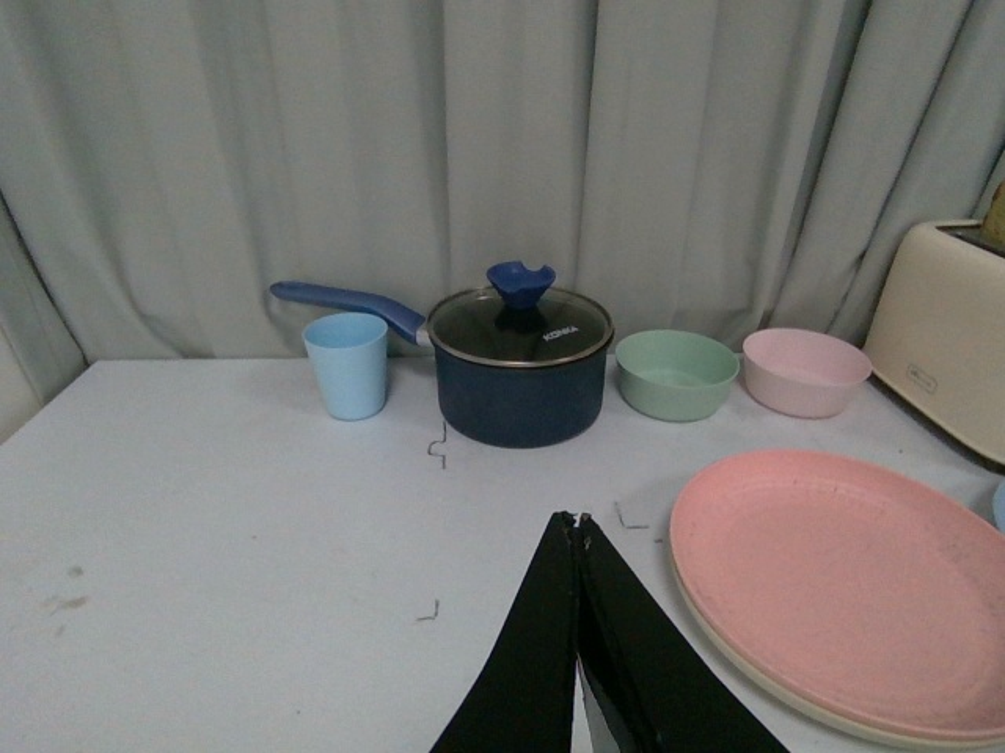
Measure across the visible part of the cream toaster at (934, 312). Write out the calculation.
True size: about 18.9 cm
Edge pixels: (934, 223), (934, 421)
Apparent size = 421 - 223 = 198 px
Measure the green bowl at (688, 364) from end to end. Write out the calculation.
True size: about 11.4 cm
Edge pixels: (619, 375), (735, 375)
Apparent size = 735 - 619 = 116 px
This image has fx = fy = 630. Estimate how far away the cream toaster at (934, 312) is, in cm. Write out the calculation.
Depth = focal length * true size / apparent size = 630 * 18.9 / 198 = 60.1 cm
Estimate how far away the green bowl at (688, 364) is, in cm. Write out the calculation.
Depth = focal length * true size / apparent size = 630 * 11.4 / 116 = 61.9 cm
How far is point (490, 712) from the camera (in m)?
0.062
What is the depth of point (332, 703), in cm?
35.1
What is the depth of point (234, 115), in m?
0.536
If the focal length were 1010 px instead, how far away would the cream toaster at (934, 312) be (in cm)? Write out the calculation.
Depth = focal length * true size / apparent size = 1010 * 18.9 / 198 = 96.4 cm
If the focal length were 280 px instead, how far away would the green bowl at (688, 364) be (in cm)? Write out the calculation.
Depth = focal length * true size / apparent size = 280 * 11.4 / 116 = 27.5 cm
